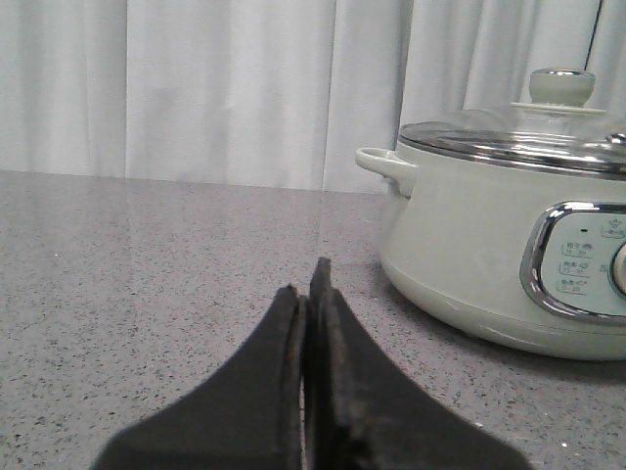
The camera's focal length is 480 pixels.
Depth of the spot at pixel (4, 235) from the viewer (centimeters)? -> 48.9
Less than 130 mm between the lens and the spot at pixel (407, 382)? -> Yep
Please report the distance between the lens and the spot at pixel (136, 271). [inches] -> 16.7
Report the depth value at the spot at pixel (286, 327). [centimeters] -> 10.0
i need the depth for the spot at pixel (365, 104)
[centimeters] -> 75.8
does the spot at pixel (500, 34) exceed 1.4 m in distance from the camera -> Nope
